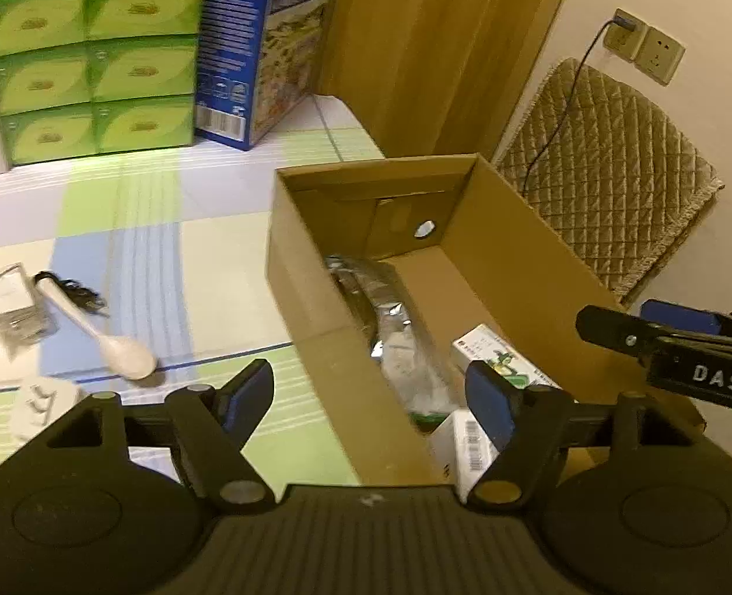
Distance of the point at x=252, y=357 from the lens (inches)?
14.3 inches
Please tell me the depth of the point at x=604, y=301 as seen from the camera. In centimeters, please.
32.1 centimeters
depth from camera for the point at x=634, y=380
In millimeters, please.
307 millimeters
